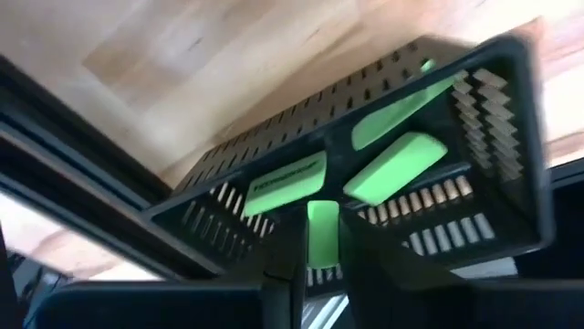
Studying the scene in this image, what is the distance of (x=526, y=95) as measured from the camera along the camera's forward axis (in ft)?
0.278

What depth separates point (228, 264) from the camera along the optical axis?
0.168m

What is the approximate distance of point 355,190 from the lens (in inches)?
6.73

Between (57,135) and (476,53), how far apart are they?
0.611ft

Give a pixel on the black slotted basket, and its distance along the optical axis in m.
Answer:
[494,183], 0.146 m

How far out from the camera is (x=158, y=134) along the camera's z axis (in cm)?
17.0

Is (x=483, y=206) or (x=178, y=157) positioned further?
(x=178, y=157)

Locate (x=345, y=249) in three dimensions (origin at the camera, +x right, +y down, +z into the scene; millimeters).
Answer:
(16, 25, 91)

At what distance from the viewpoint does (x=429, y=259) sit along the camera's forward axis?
0.514 feet

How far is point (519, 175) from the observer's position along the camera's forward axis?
116mm

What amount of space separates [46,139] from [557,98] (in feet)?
0.836

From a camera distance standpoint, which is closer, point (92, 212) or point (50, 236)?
point (92, 212)

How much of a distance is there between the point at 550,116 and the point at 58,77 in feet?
0.821

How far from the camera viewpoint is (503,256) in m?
0.139

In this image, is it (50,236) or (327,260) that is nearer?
(327,260)

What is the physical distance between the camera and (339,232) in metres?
0.096

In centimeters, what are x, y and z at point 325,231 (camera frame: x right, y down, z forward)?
(1.0, 2.1, 9.5)

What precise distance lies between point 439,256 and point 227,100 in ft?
0.449
